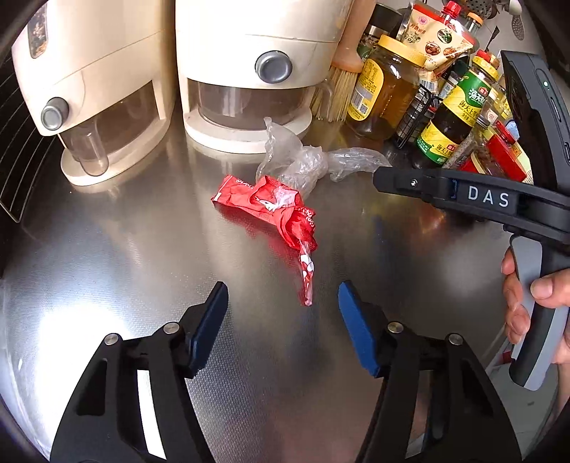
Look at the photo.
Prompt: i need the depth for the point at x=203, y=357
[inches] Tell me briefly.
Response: The estimated depth of the point at x=203, y=357 from the camera is 2.8 inches.

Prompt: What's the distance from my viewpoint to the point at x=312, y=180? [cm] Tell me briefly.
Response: The distance between the lens and the point at x=312, y=180 is 16.3 centimetres.

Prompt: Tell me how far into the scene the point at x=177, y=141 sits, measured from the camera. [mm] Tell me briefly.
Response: Looking through the camera, the point at x=177, y=141 is about 196 millimetres away.

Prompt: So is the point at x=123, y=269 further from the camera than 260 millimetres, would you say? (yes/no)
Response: No.

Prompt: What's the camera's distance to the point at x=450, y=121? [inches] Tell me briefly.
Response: Along the camera's viewing axis, the point at x=450, y=121 is 6.9 inches out.

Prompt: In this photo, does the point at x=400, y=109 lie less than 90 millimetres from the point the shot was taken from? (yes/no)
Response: No.

